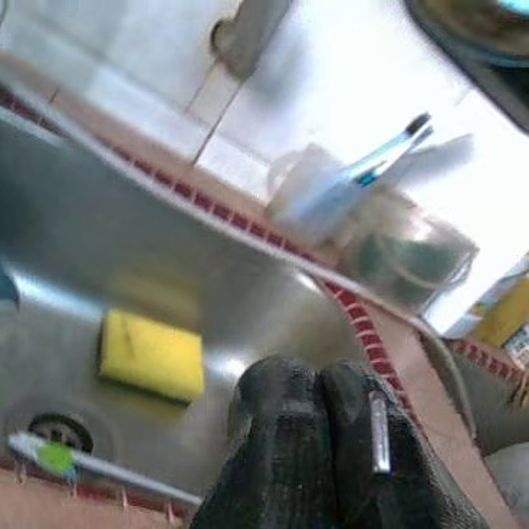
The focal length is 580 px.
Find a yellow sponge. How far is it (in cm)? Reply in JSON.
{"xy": [150, 355], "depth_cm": 52.8}
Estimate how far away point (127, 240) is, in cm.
50.7
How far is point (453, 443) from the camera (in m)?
0.453
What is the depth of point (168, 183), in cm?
49.3
